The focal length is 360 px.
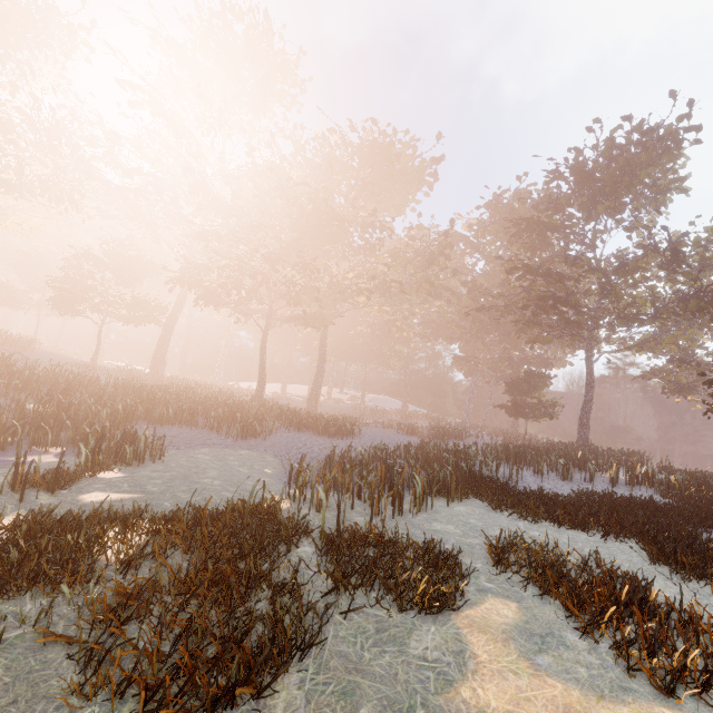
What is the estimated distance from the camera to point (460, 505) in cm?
1147

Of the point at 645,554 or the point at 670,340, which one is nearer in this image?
the point at 645,554

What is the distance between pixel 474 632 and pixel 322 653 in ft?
6.65

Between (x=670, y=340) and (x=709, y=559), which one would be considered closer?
(x=709, y=559)

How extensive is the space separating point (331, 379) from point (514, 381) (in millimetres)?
41787

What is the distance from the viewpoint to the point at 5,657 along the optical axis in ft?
11.7

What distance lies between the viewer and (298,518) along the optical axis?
24.9 feet

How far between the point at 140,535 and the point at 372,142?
42.6m

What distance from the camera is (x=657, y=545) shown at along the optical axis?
8.35 metres

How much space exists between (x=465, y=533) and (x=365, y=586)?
12.8 ft

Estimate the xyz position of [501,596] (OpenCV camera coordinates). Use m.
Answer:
(2.28, 3.77, 5.60)

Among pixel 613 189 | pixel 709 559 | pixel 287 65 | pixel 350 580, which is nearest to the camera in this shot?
pixel 350 580

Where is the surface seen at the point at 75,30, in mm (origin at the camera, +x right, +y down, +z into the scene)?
(-22205, -25722, 28141)

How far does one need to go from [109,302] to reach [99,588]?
3717 cm

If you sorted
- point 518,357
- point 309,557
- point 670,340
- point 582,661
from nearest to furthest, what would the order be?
point 582,661 < point 309,557 < point 670,340 < point 518,357

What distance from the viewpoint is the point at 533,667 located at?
4070 mm

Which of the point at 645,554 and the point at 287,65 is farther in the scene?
the point at 287,65

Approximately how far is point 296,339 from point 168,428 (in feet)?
163

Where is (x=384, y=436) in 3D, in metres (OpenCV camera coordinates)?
(2.51, 7.03, 31.47)

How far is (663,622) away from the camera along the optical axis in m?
4.82

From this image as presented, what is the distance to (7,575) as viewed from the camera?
4.51 metres

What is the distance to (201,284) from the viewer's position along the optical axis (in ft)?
102

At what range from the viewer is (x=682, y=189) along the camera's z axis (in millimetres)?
27297
